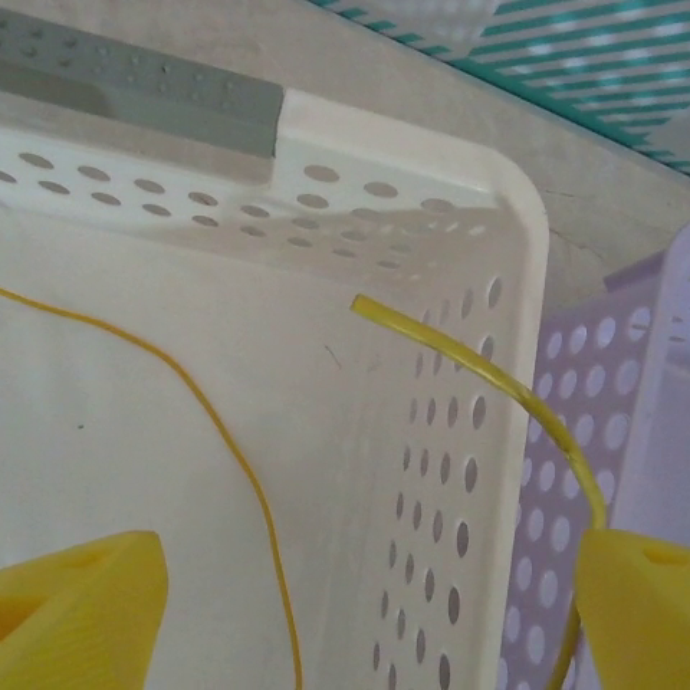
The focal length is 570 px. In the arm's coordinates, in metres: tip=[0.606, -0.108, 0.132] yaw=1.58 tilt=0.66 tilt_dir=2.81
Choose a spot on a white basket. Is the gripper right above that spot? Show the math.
White basket: pixel (525, 232)
Where the gripper would land: (294, 498)
Error right in the picture ~ 0.042 m
Error up in the picture ~ 0.067 m
Picture right, in the arm's axes = (cos(yaw), sin(yaw)) = (cos(1.58), sin(1.58)) = (-0.009, 1.000)
Picture up, in the arm's axes = (-sin(yaw), cos(yaw)) = (-1.000, -0.009)
Move = error right * picture right + error up * picture up = 0.042 * (-0.009, 1.000) + 0.067 * (-1.000, -0.009) = (-0.067, 0.041) m
New position = tip + move = (0.606, -0.108) + (-0.067, 0.041) = (0.539, -0.067) m
Length of the move = sqrt((-0.067)**2 + 0.041**2) = 0.079 m
Lined up (within 0.02 m)? 0.079 >= 0.02, so no
